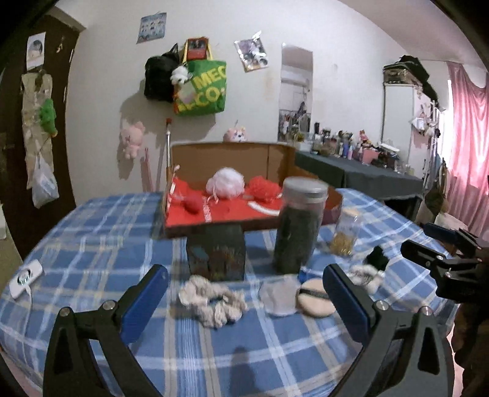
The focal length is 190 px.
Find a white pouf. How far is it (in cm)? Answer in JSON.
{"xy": [225, 183], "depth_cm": 45.9}
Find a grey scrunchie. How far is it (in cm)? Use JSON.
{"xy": [212, 301], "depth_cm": 19.3}
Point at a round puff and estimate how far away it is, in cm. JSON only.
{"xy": [315, 301], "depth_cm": 19.2}
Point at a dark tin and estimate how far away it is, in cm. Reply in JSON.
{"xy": [218, 253], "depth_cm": 20.8}
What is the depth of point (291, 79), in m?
1.181
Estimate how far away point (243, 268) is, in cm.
22.4
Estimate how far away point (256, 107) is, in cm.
123.5
